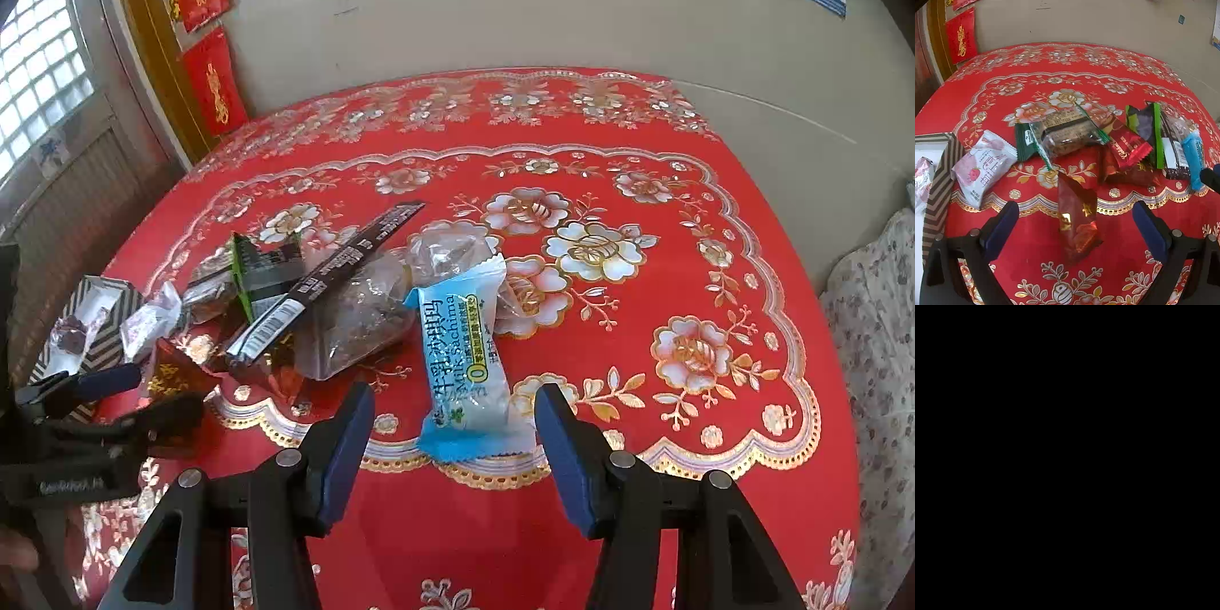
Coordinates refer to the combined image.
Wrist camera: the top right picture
[INFO] the red floral tablecloth located at 1077,76 distance from lens (cm): 26.1
[INFO] width of the dark red foil pouch located at 1077,218 (cm): 2.8
